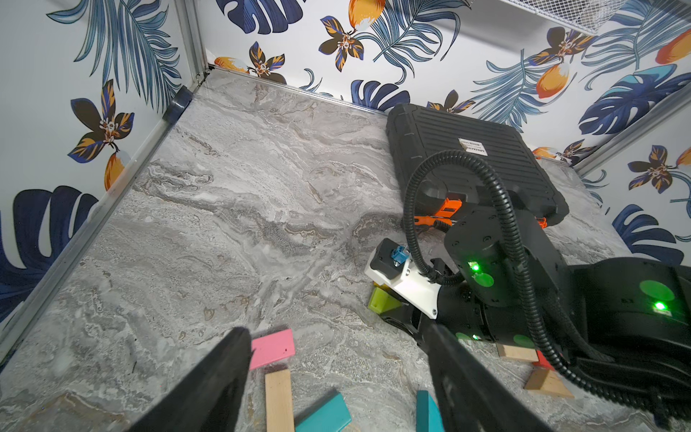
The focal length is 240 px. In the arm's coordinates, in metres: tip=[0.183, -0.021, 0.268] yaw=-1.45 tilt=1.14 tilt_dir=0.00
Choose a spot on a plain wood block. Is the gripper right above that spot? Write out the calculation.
Plain wood block: pixel (279, 395)
Where the gripper would land: (285, 381)
Error right in the image ≈ -0.006 m
Error up in the image ≈ -0.012 m
Image right, in the arm's axes = (cos(yaw), sin(yaw)) = (cos(-1.45), sin(-1.45)) = (0.121, -0.993)
Image up, in the arm's axes = (-sin(yaw), cos(yaw)) = (0.993, 0.121)
Move = error right × image right + error up × image up = -0.006 × (0.121, -0.993) + (-0.012) × (0.993, 0.121) = (-0.013, 0.005) m
Goal = tip + move = (0.183, -0.021) + (-0.013, 0.005) = (0.170, -0.016) m
Length of the move = √((-0.013)² + 0.005²) = 0.014 m
Lined up (within 0.02 m)? 0.014 < 0.02, so yes
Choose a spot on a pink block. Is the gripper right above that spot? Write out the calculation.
Pink block: pixel (274, 347)
Where the gripper would land: (285, 381)
Error right in the image ≈ -0.018 m
Error up in the image ≈ 0.032 m
Image right, in the arm's axes = (cos(yaw), sin(yaw)) = (cos(-1.45), sin(-1.45)) = (0.121, -0.993)
Image up, in the arm's axes = (-sin(yaw), cos(yaw)) = (0.993, 0.121)
Move = error right × image right + error up × image up = -0.018 × (0.121, -0.993) + 0.032 × (0.993, 0.121) = (0.030, 0.022) m
Goal = tip + move = (0.183, -0.021) + (0.030, 0.022) = (0.213, 0.001) m
Length of the move = √(0.030² + 0.022²) = 0.037 m
Lined up (within 0.02 m)? 0.037 ≥ 0.02, so no
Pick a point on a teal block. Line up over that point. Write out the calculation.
Teal block: pixel (329, 419)
Where the gripper would land: (285, 381)
Error right in the image ≈ 0.055 m
Error up in the image ≈ -0.034 m
Image right, in the arm's axes = (cos(yaw), sin(yaw)) = (cos(-1.45), sin(-1.45)) = (0.121, -0.993)
Image up, in the arm's axes = (-sin(yaw), cos(yaw)) = (0.993, 0.121)
Move = error right × image right + error up × image up = 0.055 × (0.121, -0.993) + (-0.034) × (0.993, 0.121) = (-0.027, -0.059) m
Goal = tip + move = (0.183, -0.021) + (-0.027, -0.059) = (0.156, -0.080) m
Length of the move = √((-0.027)² + (-0.059)²) = 0.065 m
Lined up already (within 0.02 m)? 0.065 ≥ 0.02, so no
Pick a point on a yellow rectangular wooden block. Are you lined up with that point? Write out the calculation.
Yellow rectangular wooden block: pixel (512, 354)
Where the gripper would land: (285, 381)
Error right in the image ≈ 0.342 m
Error up in the image ≈ 0.036 m
Image right, in the arm's axes = (cos(yaw), sin(yaw)) = (cos(-1.45), sin(-1.45)) = (0.121, -0.993)
Image up, in the arm's axes = (-sin(yaw), cos(yaw)) = (0.993, 0.121)
Move = error right × image right + error up × image up = 0.342 × (0.121, -0.993) + 0.036 × (0.993, 0.121) = (0.077, -0.335) m
Goal = tip + move = (0.183, -0.021) + (0.077, -0.335) = (0.260, -0.356) m
Length of the move = √(0.077² + (-0.335)²) = 0.344 m
Lined up (within 0.02 m)? 0.344 ≥ 0.02, so no
